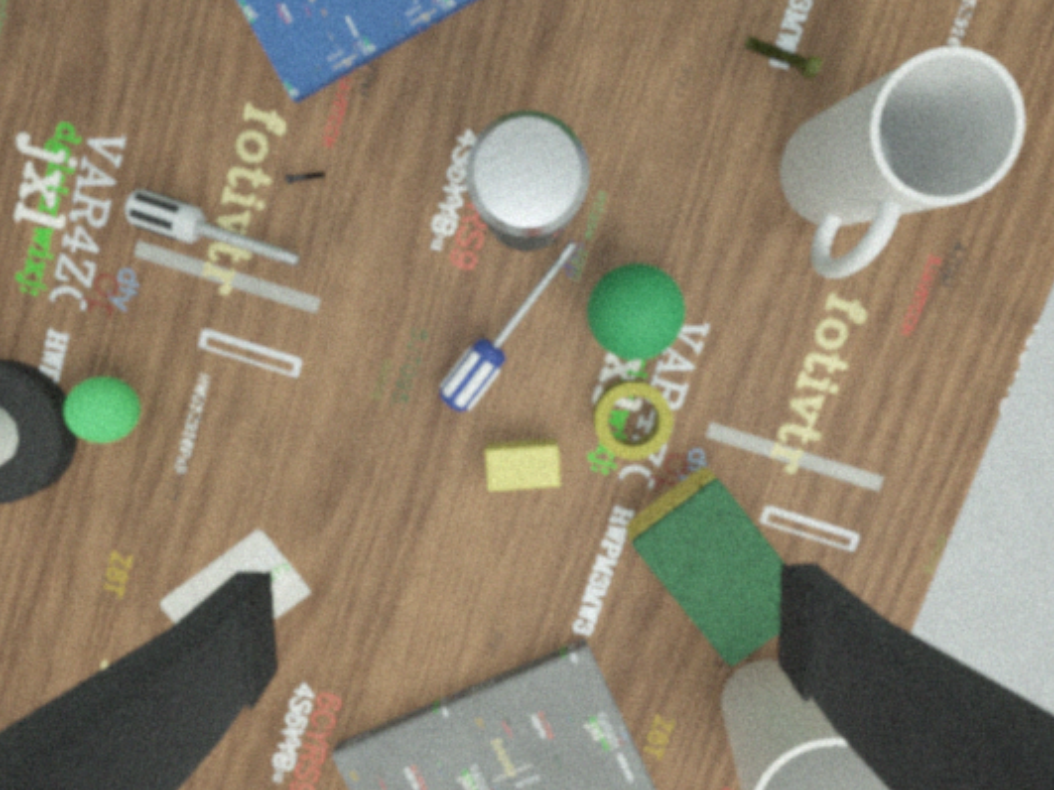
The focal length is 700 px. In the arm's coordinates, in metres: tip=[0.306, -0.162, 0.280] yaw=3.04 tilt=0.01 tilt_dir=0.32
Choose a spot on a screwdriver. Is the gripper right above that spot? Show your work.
Screwdriver: pixel (489, 352)
Going straight down, the gripper lands at: (526, 401)
Offset right in the image ≈ -0.022 m
Offset up in the image ≈ 0.034 m
Image right, in the arm's axes = (cos(yaw), sin(yaw)) = (cos(3.04), sin(3.04)) = (-0.995, 0.101)
Image up, in the arm's axes = (-sin(yaw), cos(yaw)) = (-0.101, -0.995)
Move = offset right × image right + offset up × image up = -0.022 × (-0.995, 0.101) + 0.034 × (-0.101, -0.995) = (0.018, -0.036) m
Target = tip + move = (0.306, -0.162) + (0.018, -0.036) = (0.324, -0.198) m
Length of the move = √(0.018² + (-0.036)²) = 0.040 m
Lined up (within 0.02 m)? 0.040 ≥ 0.02, so no
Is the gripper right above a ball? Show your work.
Ball: pixel (636, 312)
Going straight down, the gripper lands at: (526, 401)
Offset right in the image ≈ 0.060 m
Offset up in the image ≈ 0.057 m
Image right, in the arm's axes = (cos(yaw), sin(yaw)) = (cos(3.04), sin(3.04)) = (-0.995, 0.101)
Image up, in the arm's axes = (-sin(yaw), cos(yaw)) = (-0.101, -0.995)
Move = offset right × image right + offset up × image up = 0.060 × (-0.995, 0.101) + 0.057 × (-0.101, -0.995) = (-0.065, -0.051) m
Target = tip + move = (0.306, -0.162) + (-0.065, -0.051) = (0.241, -0.213) m
Length of the move = √((-0.065)² + (-0.051)²) = 0.083 m
Lined up (within 0.02 m)? 0.083 ≥ 0.02, so no
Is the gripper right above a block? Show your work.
Block: pixel (523, 463)
Going straight down, the gripper lands at: (526, 401)
Offset right in the image ≈ -0.003 m
Offset up in the image ≈ -0.034 m
Image right, in the arm's axes = (cos(yaw), sin(yaw)) = (cos(3.04), sin(3.04)) = (-0.995, 0.101)
Image up, in the arm's axes = (-sin(yaw), cos(yaw)) = (-0.101, -0.995)
Move = offset right × image right + offset up × image up = -0.003 × (-0.995, 0.101) + (-0.034) × (-0.101, -0.995) = (0.006, 0.034) m
Target = tip + move = (0.306, -0.162) + (0.006, 0.034) = (0.312, -0.128) m
Length of the move = √(0.006² + 0.034²) = 0.035 m
Lined up (within 0.02 m)? 0.035 ≥ 0.02, so no
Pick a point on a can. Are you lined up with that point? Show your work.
Can: pixel (527, 177)
Going straight down, the gripper lands at: (526, 401)
Offset right in the image ≈ 0.001 m
Offset up in the image ≈ 0.118 m
Image right, in the arm's axes = (cos(yaw), sin(yaw)) = (cos(3.04), sin(3.04)) = (-0.995, 0.101)
Image up, in the arm's axes = (-sin(yaw), cos(yaw)) = (-0.101, -0.995)
Move = offset right × image right + offset up × image up = 0.001 × (-0.995, 0.101) + 0.118 × (-0.101, -0.995) = (-0.013, -0.117) m
Target = tip + move = (0.306, -0.162) + (-0.013, -0.117) = (0.293, -0.279) m
Length of the move = √((-0.013)² + (-0.117)²) = 0.118 m
Lined up (within 0.02 m)? 0.118 ≥ 0.02, so no
